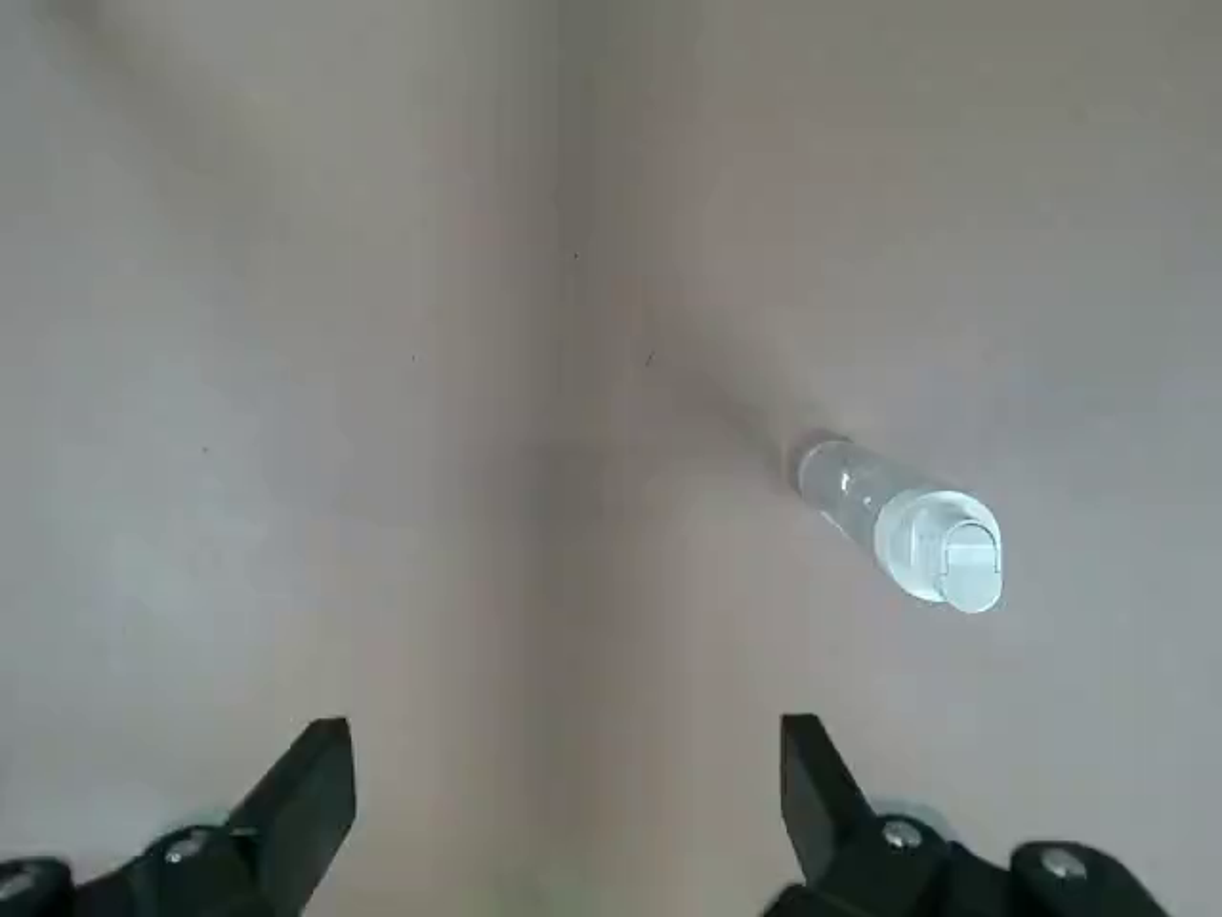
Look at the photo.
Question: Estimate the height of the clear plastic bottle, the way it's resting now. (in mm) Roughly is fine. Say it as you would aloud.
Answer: Two hundred forty-nine millimetres

